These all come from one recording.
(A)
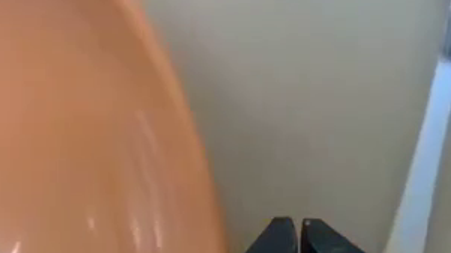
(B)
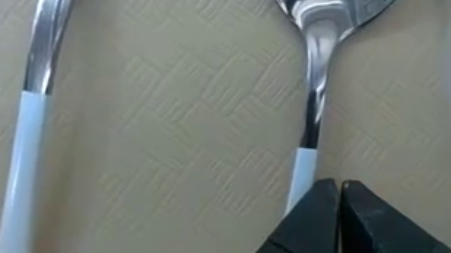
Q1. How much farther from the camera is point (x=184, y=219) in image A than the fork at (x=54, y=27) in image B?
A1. 24 mm

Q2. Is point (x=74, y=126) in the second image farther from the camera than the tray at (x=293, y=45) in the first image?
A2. No

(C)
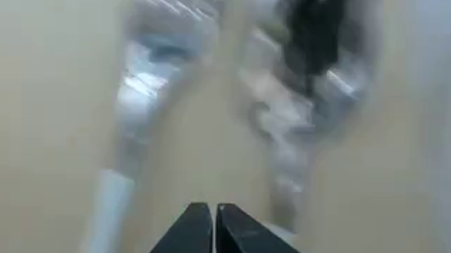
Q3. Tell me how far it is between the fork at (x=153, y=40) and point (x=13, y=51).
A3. Approx. 46 mm

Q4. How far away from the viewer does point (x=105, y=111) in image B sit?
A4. Approx. 111 mm

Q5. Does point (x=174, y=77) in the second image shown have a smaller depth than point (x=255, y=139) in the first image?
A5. Yes

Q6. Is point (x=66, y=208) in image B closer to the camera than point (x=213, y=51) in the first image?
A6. Yes

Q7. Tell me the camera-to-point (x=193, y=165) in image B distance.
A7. Approx. 112 mm

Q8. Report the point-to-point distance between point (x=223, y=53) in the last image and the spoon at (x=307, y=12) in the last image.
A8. Approx. 29 mm

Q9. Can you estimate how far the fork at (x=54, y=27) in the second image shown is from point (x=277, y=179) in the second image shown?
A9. Approx. 59 mm

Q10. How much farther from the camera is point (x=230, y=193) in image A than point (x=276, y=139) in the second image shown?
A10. 25 mm

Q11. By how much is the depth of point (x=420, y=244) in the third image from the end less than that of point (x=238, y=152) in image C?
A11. 23 mm

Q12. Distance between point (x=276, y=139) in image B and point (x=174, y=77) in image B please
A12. Approx. 27 mm

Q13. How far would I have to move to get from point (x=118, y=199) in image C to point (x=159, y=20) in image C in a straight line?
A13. Approx. 58 mm

